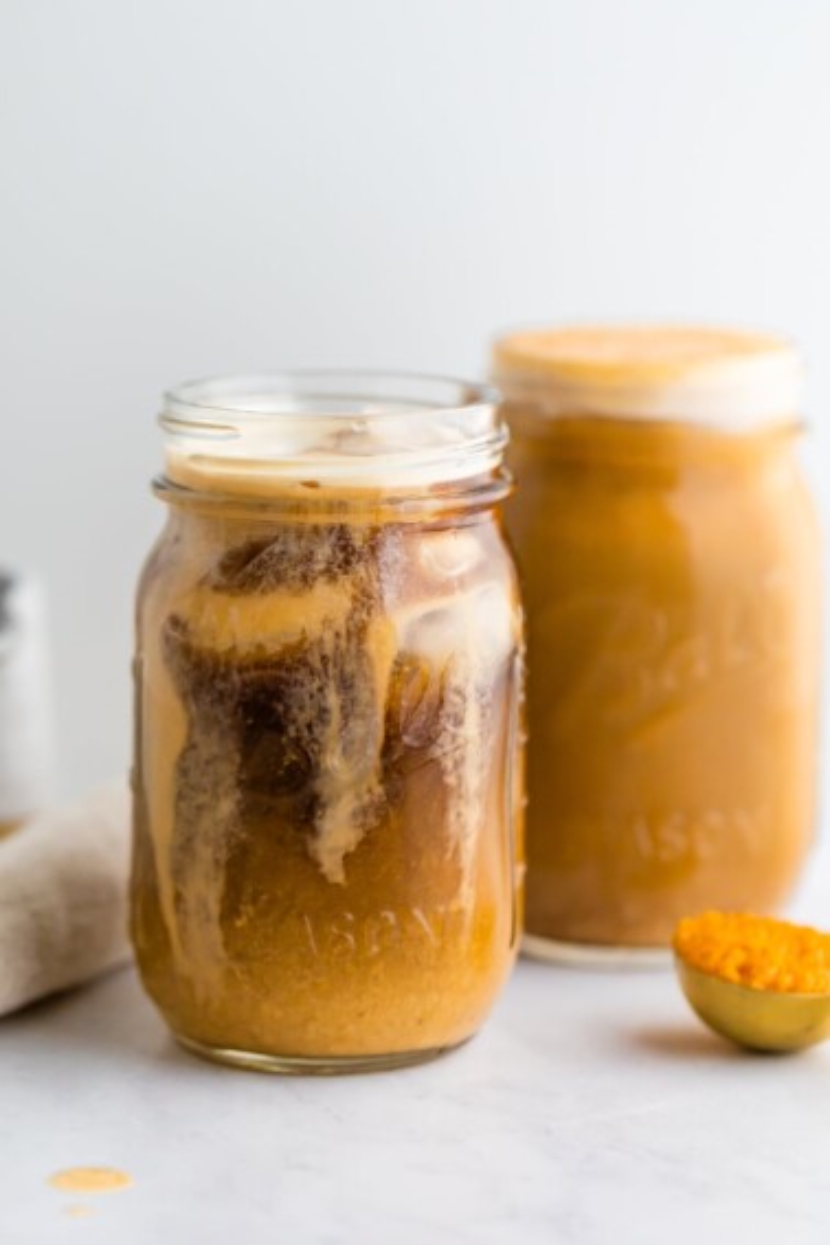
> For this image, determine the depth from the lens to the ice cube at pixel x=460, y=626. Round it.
0.69 metres
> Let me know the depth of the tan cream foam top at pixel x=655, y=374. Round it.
0.75 metres
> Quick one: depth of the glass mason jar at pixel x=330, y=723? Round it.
0.68 metres
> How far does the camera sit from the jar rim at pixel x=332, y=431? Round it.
0.70 metres
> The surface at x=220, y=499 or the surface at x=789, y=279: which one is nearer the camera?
the surface at x=220, y=499
